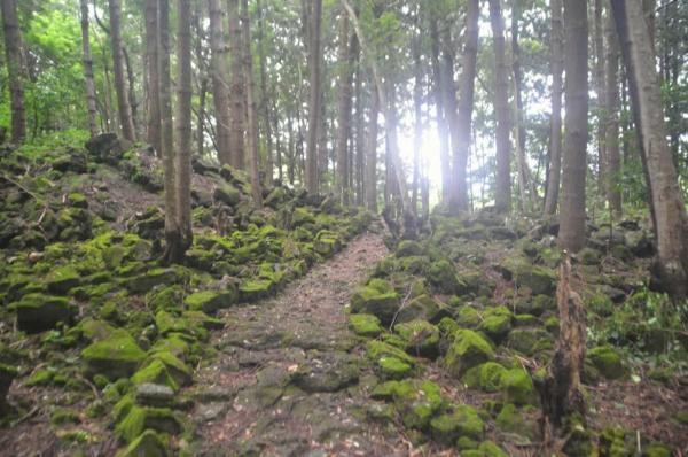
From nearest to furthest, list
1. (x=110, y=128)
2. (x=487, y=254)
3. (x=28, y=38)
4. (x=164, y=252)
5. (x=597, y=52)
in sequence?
(x=164, y=252) < (x=487, y=254) < (x=597, y=52) < (x=28, y=38) < (x=110, y=128)

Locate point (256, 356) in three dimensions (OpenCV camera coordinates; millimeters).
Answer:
(-869, 1266, 4359)

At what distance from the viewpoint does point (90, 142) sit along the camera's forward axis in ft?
31.3

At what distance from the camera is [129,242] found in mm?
6234

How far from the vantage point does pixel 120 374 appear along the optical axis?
12.1ft

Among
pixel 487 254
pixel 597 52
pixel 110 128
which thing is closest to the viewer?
pixel 487 254

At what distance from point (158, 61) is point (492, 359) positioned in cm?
549

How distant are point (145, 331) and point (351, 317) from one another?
7.34 feet

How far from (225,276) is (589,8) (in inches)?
578

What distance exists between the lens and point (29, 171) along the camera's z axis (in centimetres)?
800

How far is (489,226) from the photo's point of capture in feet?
28.8

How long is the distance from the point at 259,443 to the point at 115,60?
1018 cm

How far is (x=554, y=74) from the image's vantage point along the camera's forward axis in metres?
9.94

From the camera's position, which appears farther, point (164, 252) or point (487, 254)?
point (487, 254)

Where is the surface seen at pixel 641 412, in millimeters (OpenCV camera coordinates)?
(2312, 1430, 3420)

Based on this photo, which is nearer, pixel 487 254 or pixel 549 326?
pixel 549 326

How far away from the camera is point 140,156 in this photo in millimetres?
9898

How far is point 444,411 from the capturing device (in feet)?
11.0

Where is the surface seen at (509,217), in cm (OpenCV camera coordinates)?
(357, -23, 948)

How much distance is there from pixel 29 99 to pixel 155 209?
267 inches

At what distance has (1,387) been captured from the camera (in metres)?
3.09

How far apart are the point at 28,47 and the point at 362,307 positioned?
1535 cm

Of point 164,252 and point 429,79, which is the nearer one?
point 164,252
